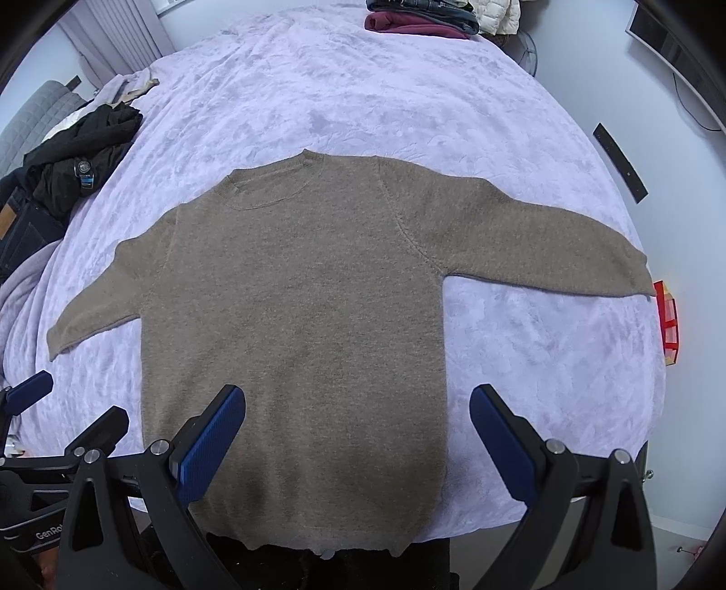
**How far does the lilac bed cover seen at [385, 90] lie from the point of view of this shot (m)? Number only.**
0.39

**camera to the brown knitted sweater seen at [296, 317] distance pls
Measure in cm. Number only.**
31

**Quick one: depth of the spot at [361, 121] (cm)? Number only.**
37

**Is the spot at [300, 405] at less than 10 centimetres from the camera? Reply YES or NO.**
NO

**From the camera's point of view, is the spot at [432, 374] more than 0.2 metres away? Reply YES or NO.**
YES

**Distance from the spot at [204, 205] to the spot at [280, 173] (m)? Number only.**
0.13

